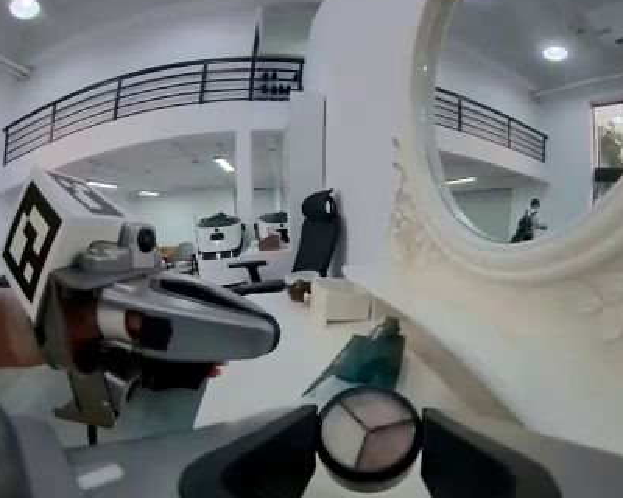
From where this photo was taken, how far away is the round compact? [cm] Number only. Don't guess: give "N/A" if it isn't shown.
8.1
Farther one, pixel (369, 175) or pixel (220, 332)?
pixel (369, 175)
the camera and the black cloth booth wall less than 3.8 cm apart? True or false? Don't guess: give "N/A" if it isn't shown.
N/A
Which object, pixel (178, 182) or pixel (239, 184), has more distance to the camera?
pixel (178, 182)
